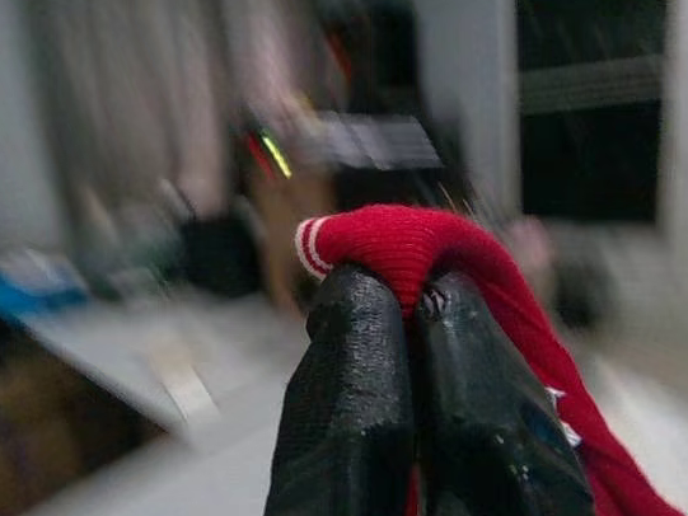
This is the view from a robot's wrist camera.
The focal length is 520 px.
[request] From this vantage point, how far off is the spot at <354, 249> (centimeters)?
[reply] Approx. 8.5 centimeters.
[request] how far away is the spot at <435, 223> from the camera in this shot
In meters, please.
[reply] Approx. 0.087 meters.
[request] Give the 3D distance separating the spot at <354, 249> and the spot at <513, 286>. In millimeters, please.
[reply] Approx. 35 millimeters.
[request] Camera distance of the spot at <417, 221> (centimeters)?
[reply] Approx. 8.5 centimeters.
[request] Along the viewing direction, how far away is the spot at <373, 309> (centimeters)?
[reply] Approx. 7.0 centimeters.
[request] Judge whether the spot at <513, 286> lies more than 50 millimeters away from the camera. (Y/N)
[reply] Y.
